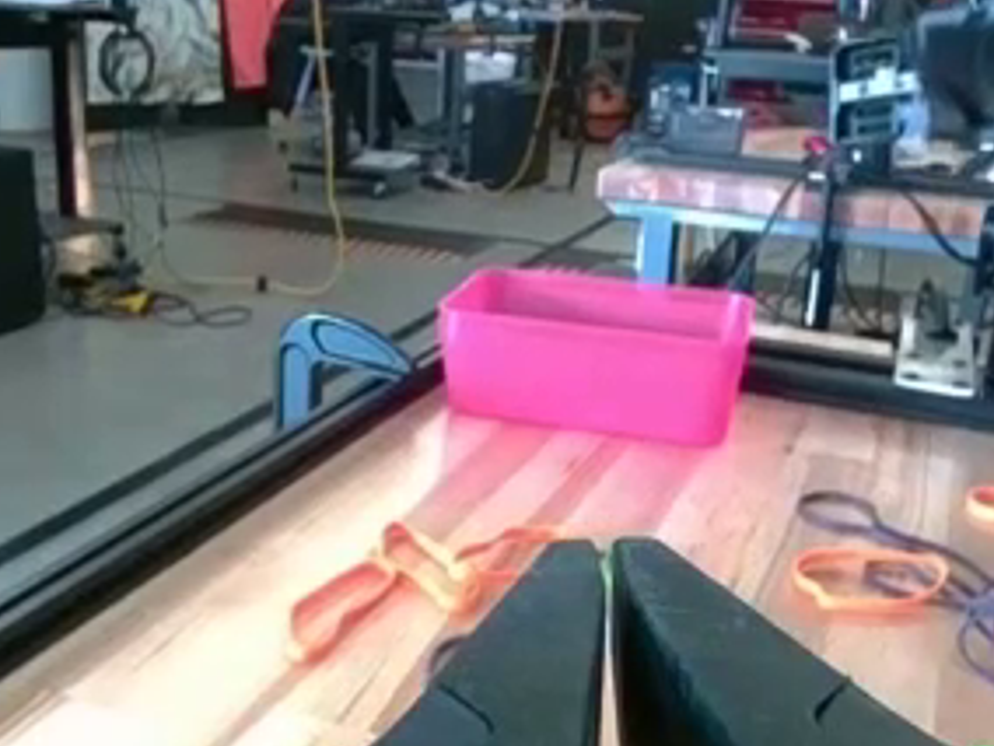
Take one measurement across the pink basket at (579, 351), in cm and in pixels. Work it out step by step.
True size ~ 17.5 cm
Edge pixels: (443, 336), (741, 372)
Size in the image = sqrt((741 - 443)**2 + (372 - 336)**2) = 300 px
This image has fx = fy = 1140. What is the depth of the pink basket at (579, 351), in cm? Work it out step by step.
Depth = focal length * true size / size in the image = 1140 * 17.5 / 300 = 66.5 cm
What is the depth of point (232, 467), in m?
0.56
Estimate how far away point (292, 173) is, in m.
5.70
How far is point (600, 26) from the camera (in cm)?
515.0
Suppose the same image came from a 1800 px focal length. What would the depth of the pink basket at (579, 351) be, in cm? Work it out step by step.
Depth = focal length * true size / size in the image = 1800 * 17.5 / 300 = 105.0 cm
